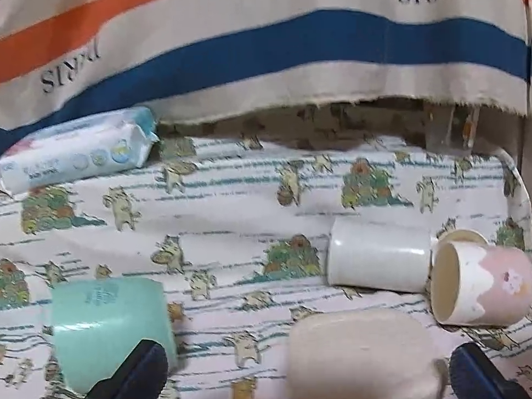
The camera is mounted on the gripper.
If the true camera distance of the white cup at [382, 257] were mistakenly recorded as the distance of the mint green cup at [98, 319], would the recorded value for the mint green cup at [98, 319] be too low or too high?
Too high
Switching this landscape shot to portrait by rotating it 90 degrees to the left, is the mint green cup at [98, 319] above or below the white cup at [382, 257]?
Below
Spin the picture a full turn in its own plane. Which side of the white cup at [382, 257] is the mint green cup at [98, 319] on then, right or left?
Left
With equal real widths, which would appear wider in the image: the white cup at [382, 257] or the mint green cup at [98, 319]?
The mint green cup
